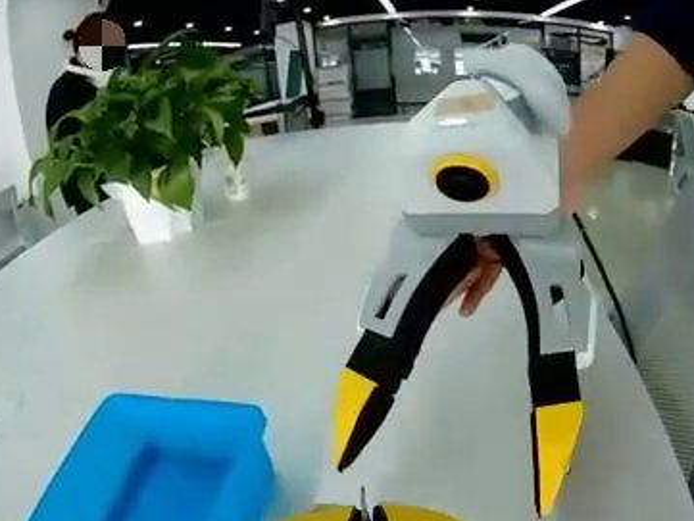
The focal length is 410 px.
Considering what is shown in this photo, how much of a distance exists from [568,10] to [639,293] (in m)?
6.343

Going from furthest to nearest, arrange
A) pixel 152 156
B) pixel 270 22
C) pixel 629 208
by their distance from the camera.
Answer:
pixel 629 208 > pixel 270 22 > pixel 152 156

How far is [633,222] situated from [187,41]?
10.899ft

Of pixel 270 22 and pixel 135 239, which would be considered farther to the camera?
pixel 270 22

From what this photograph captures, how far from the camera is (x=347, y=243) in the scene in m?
0.530

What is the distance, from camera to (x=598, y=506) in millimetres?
166

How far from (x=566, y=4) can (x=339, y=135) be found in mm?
5472

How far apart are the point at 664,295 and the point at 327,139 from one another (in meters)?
1.272

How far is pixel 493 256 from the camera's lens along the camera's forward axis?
219mm

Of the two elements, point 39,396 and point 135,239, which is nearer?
point 39,396

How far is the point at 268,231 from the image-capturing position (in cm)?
61.4

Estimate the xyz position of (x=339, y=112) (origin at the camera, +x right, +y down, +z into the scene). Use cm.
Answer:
(-13.0, -226.2, 591.0)

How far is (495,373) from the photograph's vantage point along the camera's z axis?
282mm

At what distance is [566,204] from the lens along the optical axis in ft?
0.676

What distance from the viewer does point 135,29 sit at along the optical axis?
3.956 meters

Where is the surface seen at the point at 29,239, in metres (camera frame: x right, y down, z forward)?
(-1.944, -0.219, 1.945)

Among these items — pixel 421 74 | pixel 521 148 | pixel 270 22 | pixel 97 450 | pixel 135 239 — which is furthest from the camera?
pixel 421 74

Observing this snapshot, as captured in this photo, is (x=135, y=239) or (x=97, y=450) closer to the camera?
(x=97, y=450)

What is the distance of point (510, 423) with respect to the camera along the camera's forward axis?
23.6 centimetres

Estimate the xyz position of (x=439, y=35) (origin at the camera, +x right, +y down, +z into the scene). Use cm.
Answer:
(128.6, -335.9, 522.8)

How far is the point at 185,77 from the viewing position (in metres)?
0.563

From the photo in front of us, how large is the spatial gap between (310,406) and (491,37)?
631.3 cm

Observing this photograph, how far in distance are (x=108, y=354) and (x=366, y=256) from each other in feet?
1.028
